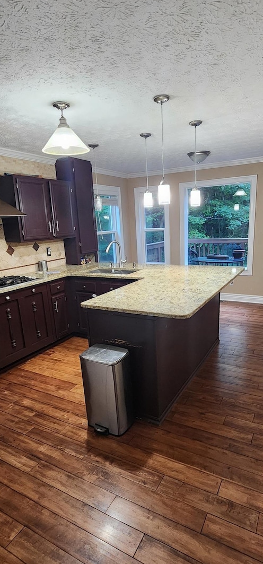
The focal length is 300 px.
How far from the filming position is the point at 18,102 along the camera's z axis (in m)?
2.49

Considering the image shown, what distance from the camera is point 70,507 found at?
5.29 ft

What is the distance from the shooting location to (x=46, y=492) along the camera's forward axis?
1.73 m

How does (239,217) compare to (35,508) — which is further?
(239,217)

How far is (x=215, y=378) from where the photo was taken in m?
2.90

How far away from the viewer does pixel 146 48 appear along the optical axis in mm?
1800

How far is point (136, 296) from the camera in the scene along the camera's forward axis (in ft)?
8.16

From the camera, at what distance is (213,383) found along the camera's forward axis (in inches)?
110

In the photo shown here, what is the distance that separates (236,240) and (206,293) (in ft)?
12.2

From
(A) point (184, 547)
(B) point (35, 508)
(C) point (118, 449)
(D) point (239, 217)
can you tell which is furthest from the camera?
(D) point (239, 217)

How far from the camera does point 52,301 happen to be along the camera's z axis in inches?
155

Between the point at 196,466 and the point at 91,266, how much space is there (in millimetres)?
3380

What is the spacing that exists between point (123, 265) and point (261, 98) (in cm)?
248

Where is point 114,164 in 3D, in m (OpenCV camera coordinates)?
(-0.29, -1.99, 5.40)

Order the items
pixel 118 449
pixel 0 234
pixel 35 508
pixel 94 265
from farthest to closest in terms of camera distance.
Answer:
1. pixel 94 265
2. pixel 0 234
3. pixel 118 449
4. pixel 35 508

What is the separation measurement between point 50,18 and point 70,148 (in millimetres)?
862

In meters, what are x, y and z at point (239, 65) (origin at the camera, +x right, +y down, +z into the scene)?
(0.70, -1.38, 2.04)

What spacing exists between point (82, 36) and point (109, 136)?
6.39ft

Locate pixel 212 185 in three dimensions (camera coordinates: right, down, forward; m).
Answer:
(1.50, -1.75, 5.68)

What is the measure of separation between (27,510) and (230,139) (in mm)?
4290

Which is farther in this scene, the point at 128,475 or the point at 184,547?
the point at 128,475

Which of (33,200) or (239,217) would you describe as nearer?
(33,200)

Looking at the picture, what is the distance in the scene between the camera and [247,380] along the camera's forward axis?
2.83 meters
